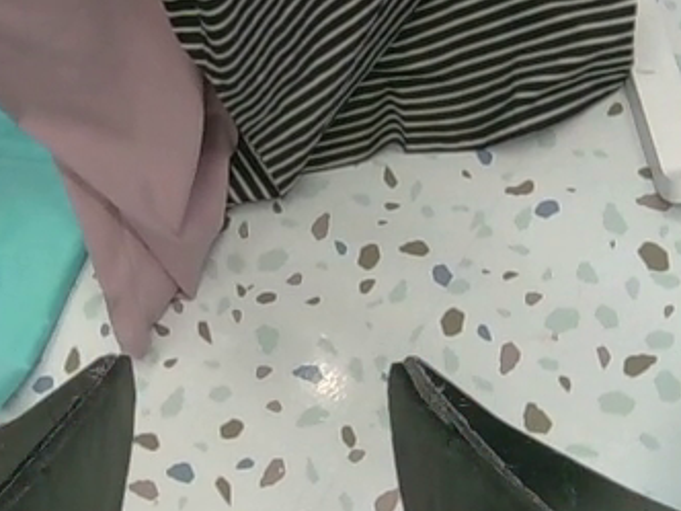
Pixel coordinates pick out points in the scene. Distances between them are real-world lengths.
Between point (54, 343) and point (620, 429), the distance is 37.3 cm.
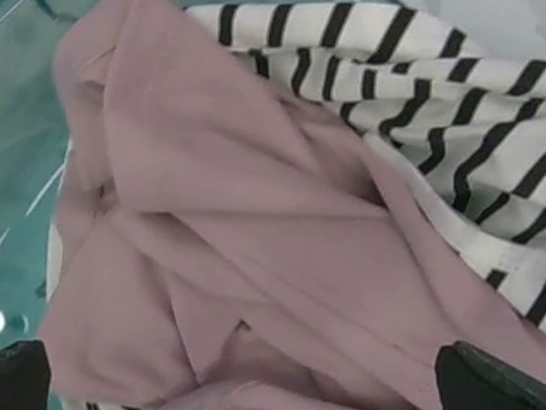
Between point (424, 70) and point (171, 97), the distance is 8.6 cm.
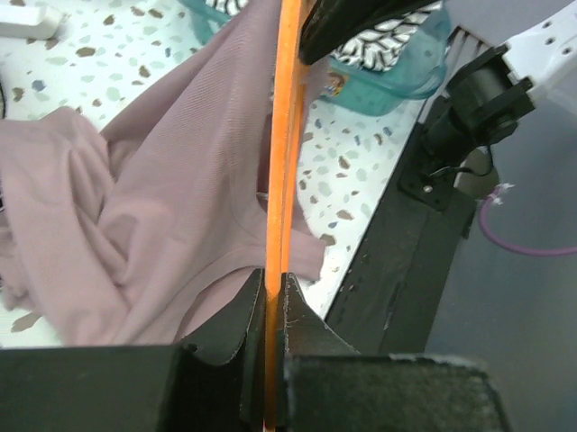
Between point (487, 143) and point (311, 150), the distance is 20.7 cm.
